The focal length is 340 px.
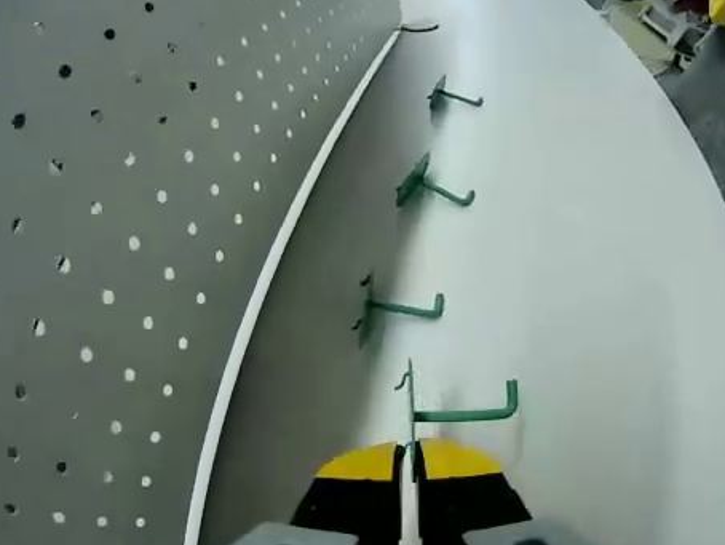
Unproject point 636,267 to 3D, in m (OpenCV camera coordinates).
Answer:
(0.165, -0.005, 0.156)

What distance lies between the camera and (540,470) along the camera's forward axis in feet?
0.404

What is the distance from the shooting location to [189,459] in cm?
15.2

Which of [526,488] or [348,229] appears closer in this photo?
[526,488]

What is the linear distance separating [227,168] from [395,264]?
11.4 centimetres

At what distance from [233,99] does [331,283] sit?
0.127 m

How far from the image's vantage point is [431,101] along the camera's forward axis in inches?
10.65

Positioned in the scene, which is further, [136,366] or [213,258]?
[213,258]

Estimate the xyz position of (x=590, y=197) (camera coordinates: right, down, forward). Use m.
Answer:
(0.154, -0.054, 0.190)

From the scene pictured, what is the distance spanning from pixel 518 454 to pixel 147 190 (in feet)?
0.687

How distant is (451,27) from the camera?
1.281ft

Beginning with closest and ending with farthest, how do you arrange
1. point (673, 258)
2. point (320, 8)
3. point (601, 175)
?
point (673, 258) < point (601, 175) < point (320, 8)

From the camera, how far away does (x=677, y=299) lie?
13.7 centimetres

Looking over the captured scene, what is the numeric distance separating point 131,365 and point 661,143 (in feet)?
1.346

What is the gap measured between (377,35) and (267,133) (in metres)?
0.258

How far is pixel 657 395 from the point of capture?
118 mm

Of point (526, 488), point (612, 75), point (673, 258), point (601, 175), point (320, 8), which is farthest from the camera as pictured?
point (612, 75)

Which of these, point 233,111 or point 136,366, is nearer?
point 136,366

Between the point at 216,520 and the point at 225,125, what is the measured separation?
228mm

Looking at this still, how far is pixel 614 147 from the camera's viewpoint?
206 millimetres

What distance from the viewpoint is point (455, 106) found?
0.896 feet

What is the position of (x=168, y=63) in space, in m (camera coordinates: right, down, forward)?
(-0.095, -0.098, 0.117)

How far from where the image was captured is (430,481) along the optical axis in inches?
2.80
